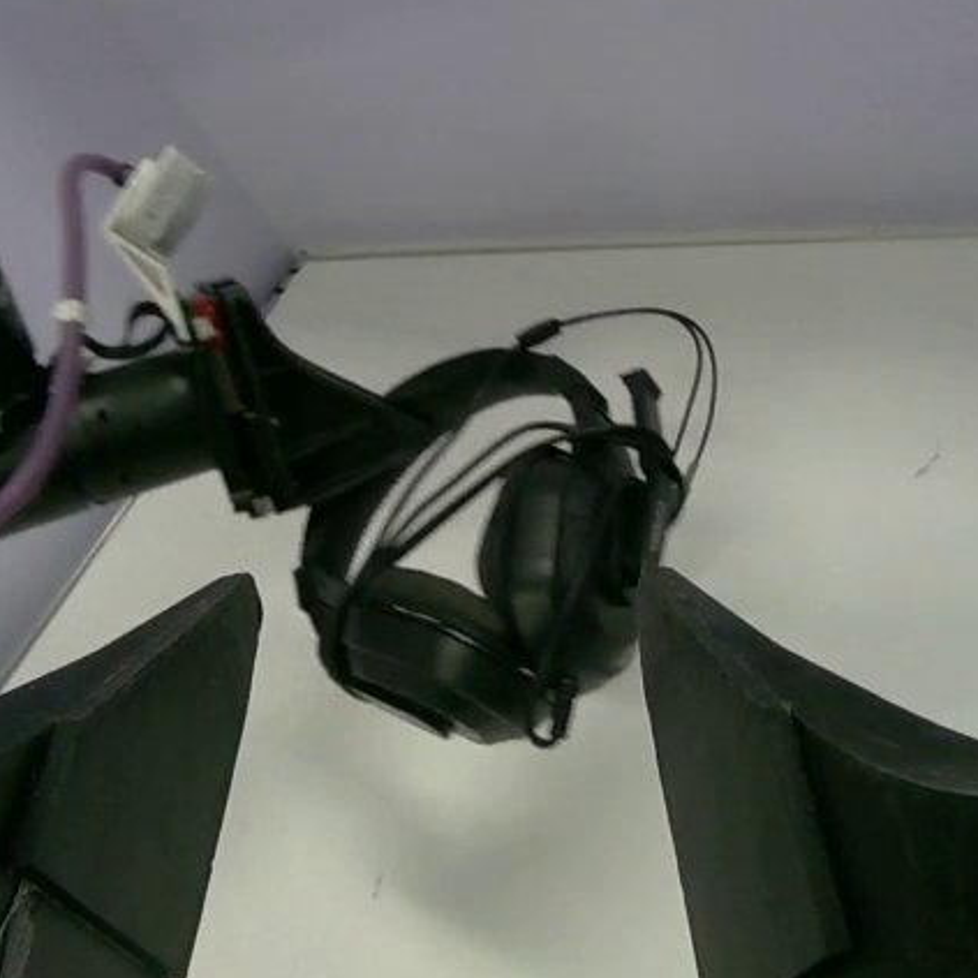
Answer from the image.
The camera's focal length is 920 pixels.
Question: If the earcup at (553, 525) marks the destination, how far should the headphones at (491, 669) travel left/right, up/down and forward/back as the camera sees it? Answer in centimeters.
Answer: 2.2 to the right, 4.9 up, 1.0 forward

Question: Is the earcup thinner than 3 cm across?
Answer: no

